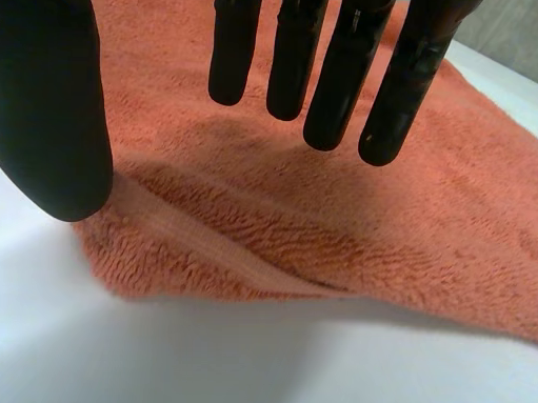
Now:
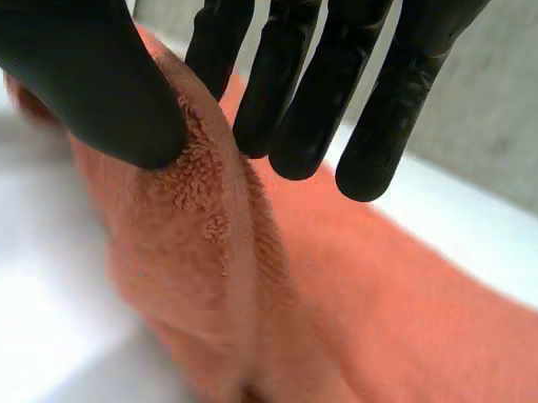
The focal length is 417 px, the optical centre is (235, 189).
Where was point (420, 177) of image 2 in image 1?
out of view
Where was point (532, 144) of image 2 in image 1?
out of view
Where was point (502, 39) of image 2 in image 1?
out of view
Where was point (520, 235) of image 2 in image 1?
out of view
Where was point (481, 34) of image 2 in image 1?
out of view
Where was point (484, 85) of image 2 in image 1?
out of view
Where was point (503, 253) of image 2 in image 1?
out of view
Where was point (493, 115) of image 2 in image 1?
out of view
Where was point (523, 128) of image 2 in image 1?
out of view
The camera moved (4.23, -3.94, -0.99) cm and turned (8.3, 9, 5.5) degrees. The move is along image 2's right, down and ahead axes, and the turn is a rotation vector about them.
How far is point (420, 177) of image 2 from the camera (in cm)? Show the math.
In image 1: out of view, so can't triangulate
Estimated depth ≈ 58.6 cm
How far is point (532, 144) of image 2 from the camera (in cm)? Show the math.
In image 1: out of view, so can't triangulate
Estimated depth ≈ 58.2 cm
